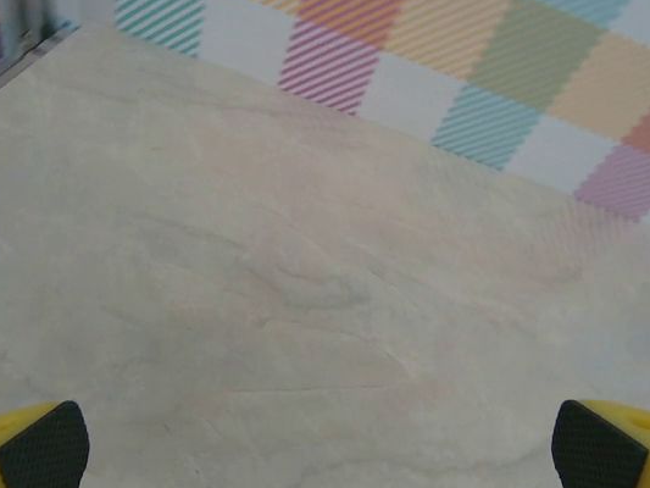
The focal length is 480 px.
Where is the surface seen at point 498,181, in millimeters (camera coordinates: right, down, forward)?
(187, -68, 521)

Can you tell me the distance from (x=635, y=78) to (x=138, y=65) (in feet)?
1.54

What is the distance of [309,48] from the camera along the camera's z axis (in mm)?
470

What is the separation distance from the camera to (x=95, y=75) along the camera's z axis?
42.7 centimetres

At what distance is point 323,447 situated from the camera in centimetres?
27.3

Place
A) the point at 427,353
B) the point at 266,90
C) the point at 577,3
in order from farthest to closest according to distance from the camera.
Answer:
1. the point at 266,90
2. the point at 577,3
3. the point at 427,353

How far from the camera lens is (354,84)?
0.49 meters

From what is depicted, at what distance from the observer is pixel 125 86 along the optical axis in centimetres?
42.9

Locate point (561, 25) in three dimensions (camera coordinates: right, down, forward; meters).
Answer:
(0.209, -0.194, 0.426)

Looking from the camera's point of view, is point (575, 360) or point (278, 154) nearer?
point (575, 360)

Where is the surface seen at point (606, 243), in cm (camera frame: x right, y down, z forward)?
(29.6, -0.1, 50.7)

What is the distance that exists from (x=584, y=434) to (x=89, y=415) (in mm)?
239

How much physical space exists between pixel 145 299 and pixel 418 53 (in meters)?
0.34

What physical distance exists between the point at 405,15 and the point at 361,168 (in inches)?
5.69

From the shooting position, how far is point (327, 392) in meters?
0.30

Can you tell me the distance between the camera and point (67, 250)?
30.3cm

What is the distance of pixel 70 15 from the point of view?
47.8 centimetres

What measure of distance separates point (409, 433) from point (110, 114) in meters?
0.34

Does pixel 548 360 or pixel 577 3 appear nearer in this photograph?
pixel 548 360

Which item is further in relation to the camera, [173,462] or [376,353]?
[376,353]

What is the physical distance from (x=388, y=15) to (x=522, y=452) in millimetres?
375

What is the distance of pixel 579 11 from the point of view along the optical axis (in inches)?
16.38

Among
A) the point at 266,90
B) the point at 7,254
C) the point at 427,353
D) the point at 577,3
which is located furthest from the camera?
the point at 266,90
